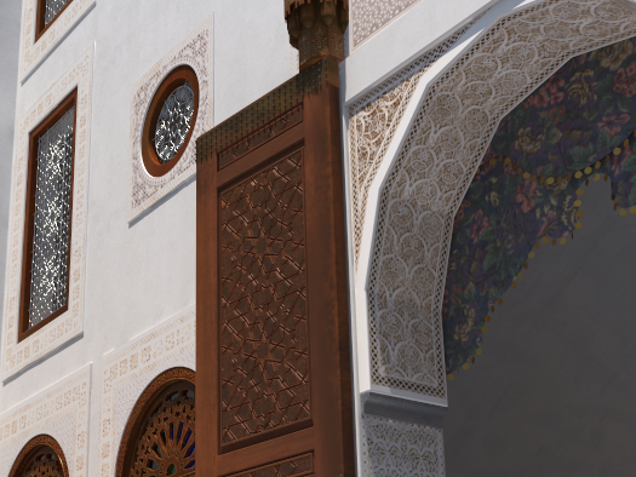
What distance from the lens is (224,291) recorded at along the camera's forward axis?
297cm

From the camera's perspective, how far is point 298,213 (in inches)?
111

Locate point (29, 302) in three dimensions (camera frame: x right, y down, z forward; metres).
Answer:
(-1.18, 0.27, 4.43)

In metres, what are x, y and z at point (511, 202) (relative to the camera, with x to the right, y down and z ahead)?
(0.49, -0.09, 2.71)

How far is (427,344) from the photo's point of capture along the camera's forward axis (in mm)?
2695

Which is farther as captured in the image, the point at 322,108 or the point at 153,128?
the point at 153,128

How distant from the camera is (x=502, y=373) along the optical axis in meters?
5.32

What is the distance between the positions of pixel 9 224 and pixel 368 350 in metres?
2.64

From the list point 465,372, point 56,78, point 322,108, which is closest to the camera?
point 322,108

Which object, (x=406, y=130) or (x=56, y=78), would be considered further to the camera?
(x=56, y=78)

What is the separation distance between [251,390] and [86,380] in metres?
1.19

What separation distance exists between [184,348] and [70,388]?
0.79 meters

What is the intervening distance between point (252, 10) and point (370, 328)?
4.22 feet

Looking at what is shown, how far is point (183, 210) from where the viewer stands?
137 inches

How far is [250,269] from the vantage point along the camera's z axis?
2.90m

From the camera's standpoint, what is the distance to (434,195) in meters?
2.76

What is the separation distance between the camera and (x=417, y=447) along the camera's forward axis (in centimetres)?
260

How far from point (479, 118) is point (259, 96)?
31.4 inches

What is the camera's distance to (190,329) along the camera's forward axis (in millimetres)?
3262

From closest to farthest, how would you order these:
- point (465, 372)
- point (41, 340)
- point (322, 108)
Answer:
point (322, 108)
point (41, 340)
point (465, 372)

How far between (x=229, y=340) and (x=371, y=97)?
748 mm

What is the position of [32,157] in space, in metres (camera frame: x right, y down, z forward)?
(-1.22, -0.33, 4.69)

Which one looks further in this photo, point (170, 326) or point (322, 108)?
point (170, 326)
